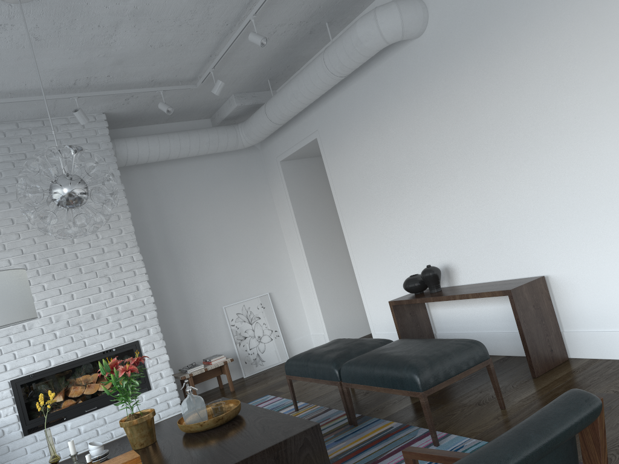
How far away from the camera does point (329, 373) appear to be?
378 cm

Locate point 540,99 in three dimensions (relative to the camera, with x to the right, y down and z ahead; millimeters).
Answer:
(1563, -893, 3624)

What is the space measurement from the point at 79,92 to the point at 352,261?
10.5ft

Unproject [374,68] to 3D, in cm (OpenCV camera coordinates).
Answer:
(60, -151, 494)

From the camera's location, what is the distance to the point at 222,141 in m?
6.37

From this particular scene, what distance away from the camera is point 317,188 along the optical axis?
6.99 m

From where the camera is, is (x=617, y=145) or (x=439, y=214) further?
(x=439, y=214)

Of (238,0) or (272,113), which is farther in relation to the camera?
(272,113)

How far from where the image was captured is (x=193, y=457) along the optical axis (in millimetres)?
2650

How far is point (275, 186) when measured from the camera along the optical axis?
698 cm

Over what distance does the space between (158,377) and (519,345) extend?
345cm

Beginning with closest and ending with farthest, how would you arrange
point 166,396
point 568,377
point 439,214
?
point 568,377 → point 439,214 → point 166,396

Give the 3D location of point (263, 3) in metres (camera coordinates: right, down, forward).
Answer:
(-0.35, -1.74, 4.08)

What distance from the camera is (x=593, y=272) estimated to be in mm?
3570

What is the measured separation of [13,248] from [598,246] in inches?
192

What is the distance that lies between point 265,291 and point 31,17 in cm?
413

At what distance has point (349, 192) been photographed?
18.6 feet

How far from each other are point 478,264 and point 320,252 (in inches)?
108

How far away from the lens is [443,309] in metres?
4.85

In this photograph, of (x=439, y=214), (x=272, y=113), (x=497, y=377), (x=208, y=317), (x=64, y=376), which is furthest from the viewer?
(x=208, y=317)

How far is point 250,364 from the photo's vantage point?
6.46 metres

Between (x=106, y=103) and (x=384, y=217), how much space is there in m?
3.01

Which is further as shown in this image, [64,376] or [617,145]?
[64,376]
